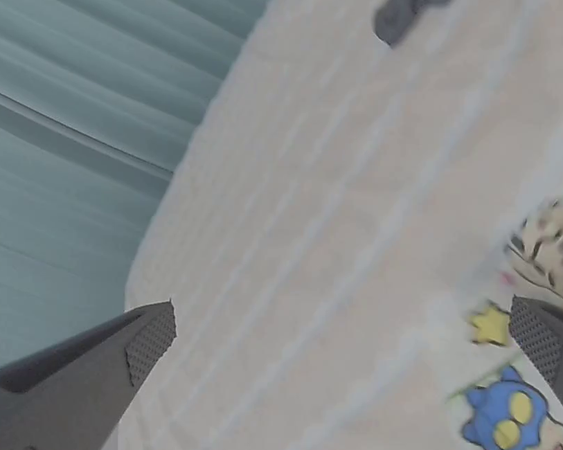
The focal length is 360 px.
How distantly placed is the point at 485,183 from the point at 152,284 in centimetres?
85.2

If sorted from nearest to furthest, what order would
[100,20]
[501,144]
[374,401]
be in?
[501,144]
[374,401]
[100,20]

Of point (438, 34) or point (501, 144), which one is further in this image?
point (438, 34)

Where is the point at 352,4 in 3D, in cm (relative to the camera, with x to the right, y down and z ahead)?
(9.0, -28.8, 40.7)

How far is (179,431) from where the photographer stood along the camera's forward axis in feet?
1.596

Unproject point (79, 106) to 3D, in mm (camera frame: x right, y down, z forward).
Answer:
(-740, -383, 1174)

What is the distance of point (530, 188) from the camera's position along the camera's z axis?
162 millimetres

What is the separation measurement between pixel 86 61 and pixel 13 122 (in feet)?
1.228

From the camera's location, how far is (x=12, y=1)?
91.5 centimetres

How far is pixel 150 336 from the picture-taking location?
94 mm

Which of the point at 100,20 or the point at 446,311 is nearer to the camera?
the point at 446,311

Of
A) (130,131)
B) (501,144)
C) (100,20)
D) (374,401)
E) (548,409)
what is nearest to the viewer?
(548,409)

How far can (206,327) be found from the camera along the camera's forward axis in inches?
20.11

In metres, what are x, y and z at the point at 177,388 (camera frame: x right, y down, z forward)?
(-0.156, 0.248, 0.535)

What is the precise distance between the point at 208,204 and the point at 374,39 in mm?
448

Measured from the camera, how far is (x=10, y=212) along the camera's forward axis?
4.364ft

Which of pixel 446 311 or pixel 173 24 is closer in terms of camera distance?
pixel 446 311

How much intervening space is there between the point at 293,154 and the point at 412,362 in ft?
0.935

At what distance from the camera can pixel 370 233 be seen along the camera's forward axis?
0.271 m

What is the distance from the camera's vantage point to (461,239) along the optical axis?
0.646 feet

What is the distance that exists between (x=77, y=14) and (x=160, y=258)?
857mm

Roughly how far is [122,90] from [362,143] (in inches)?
45.35

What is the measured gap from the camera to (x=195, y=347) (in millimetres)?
520
